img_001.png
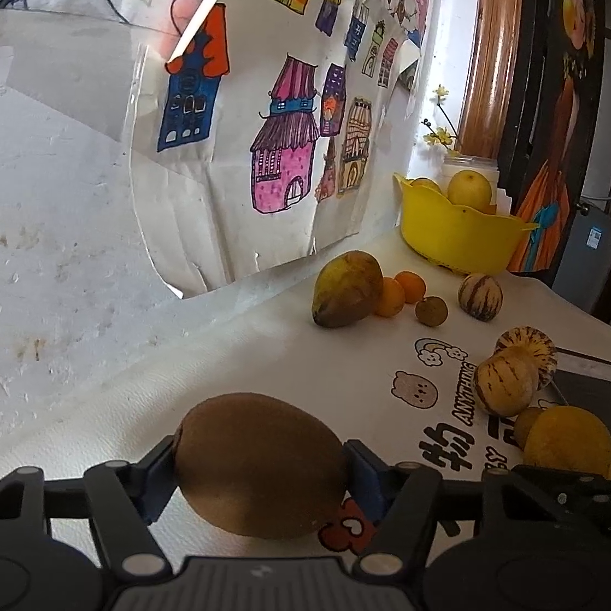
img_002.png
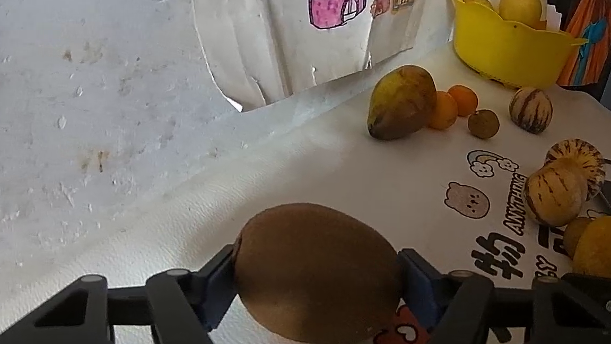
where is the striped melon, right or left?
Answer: Right.
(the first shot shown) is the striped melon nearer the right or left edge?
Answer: Right.
